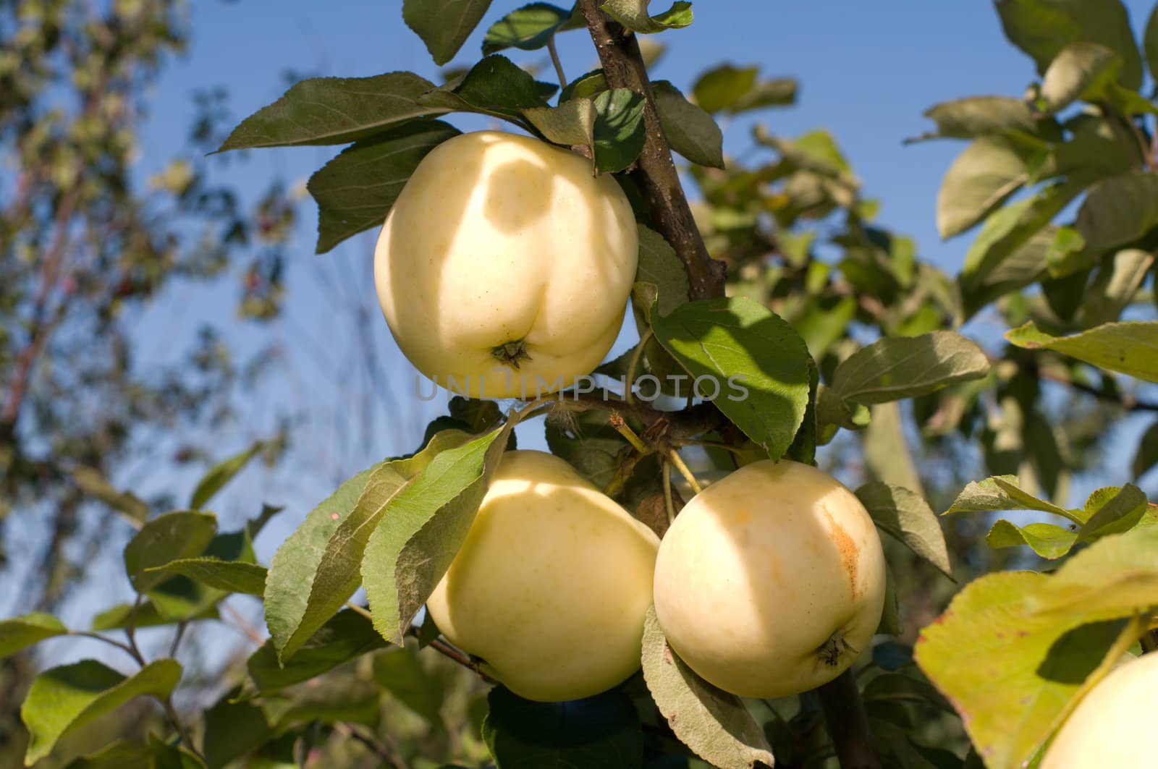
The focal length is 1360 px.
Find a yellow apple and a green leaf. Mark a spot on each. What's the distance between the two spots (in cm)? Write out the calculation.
Yellow apple: at (506, 265), depth ≈ 34.1 cm
Green leaf: at (334, 111), depth ≈ 37.1 cm
Gap in the image plane ≈ 6.6 cm
Depth gap = 37.1 − 34.1 = 3.0 cm
Total distance = √(gap in the image plane² + depth gap²) = √(6.6² + 3.0²) = 7.2 cm
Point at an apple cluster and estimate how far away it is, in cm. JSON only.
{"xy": [541, 520], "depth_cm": 35.7}
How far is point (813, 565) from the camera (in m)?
0.33
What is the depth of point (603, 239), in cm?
35.1
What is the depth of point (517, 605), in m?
0.35
